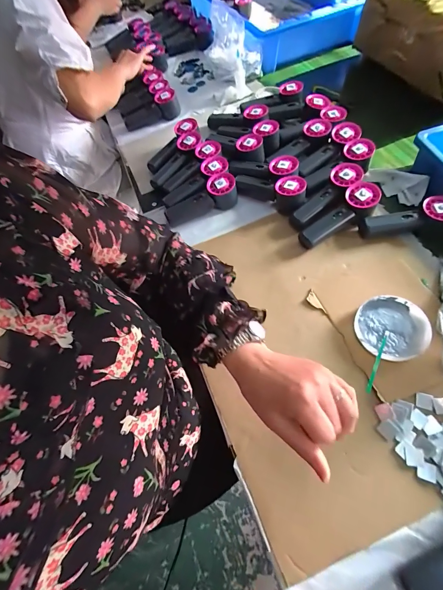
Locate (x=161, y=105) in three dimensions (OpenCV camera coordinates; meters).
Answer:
(-0.164, -0.514, 0.794)

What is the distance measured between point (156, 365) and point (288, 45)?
109.1 centimetres

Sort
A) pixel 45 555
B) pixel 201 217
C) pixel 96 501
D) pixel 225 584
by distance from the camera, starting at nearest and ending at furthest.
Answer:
1. pixel 45 555
2. pixel 96 501
3. pixel 201 217
4. pixel 225 584

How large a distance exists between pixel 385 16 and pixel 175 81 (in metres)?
0.59

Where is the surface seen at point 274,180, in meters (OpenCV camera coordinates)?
(0.109, -0.237, 0.603)

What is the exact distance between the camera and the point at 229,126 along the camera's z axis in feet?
2.34

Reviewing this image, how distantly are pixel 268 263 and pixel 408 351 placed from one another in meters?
0.26

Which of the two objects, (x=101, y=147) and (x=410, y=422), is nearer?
(x=410, y=422)

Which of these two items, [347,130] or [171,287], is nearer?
[171,287]

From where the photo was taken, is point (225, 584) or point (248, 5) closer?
point (225, 584)

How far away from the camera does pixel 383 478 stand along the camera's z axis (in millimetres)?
367

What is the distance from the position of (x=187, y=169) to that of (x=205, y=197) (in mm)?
102

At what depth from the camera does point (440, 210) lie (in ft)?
1.66

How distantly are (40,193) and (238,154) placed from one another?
508 millimetres

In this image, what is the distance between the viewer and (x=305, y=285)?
1.678 ft

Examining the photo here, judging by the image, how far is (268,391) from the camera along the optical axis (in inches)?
11.53

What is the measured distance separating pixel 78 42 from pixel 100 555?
0.88m

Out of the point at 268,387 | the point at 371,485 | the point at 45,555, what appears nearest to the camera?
the point at 45,555

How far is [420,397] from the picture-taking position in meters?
0.40

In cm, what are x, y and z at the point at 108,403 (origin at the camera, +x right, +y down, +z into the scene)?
(-8.8, 8.4, 22.7)

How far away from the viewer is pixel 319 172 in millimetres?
599

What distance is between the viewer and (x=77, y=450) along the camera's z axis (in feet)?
0.67

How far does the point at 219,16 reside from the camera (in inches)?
30.74
